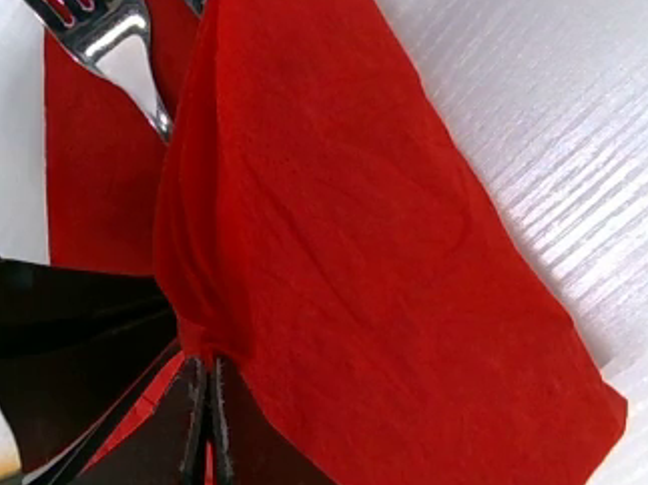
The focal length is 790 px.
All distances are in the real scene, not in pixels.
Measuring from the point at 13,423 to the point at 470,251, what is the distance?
4.89 inches

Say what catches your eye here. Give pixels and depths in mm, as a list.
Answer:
- paper napkin (378,261): 207 mm

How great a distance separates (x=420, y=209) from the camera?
204 millimetres

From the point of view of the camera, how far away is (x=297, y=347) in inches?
8.20

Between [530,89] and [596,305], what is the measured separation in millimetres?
60

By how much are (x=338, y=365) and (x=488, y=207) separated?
5.6cm

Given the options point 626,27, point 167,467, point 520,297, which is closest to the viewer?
point 167,467

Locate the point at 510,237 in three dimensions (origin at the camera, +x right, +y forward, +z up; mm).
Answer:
(47, 210, 1)

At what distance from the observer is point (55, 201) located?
0.222 metres

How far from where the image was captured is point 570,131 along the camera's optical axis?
0.652ft

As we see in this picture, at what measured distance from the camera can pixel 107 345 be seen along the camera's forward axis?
165 mm

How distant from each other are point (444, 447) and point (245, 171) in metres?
0.093

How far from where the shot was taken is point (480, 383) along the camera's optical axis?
0.704 feet

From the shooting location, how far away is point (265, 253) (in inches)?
8.03

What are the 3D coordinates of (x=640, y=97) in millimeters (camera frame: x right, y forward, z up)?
(73, 194, 33)

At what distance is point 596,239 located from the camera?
20.8cm

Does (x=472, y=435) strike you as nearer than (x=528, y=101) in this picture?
No

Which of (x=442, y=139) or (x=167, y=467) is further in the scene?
(x=442, y=139)
